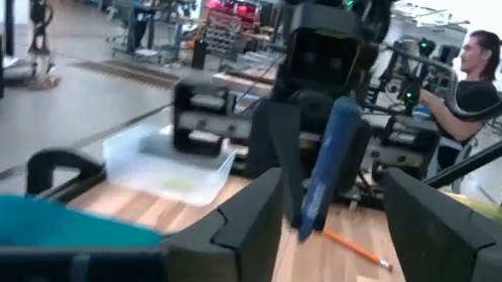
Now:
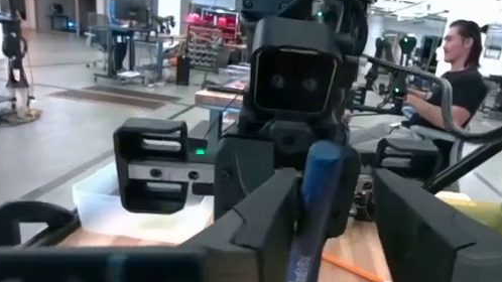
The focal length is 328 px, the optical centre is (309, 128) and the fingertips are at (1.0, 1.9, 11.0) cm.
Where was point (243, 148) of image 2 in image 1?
[275, 110]
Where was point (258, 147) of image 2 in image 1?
[288, 110]
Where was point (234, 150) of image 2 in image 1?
[268, 111]
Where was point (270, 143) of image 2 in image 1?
[298, 108]
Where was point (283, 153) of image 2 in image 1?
[308, 118]
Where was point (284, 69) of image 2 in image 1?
[316, 48]
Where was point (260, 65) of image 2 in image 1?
[297, 43]
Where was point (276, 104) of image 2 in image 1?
[306, 76]
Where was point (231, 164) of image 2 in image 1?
[264, 122]
